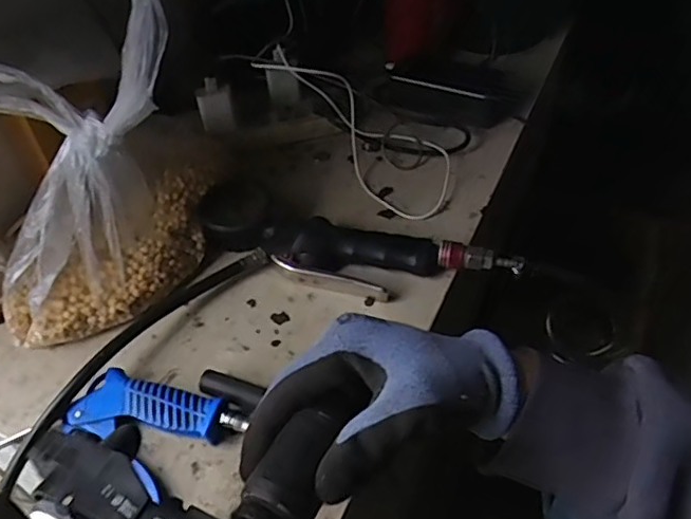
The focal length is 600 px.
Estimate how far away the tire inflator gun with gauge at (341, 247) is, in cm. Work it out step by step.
Edges: (210, 187), (518, 275)
Physical size ≈ 30.7 cm
Apparent size = √((518 - 210)² + (275 - 187)²) = 320 px
Depth = focal length · physical size / apparent size = 600 · 30.7 / 320 = 57.6 cm
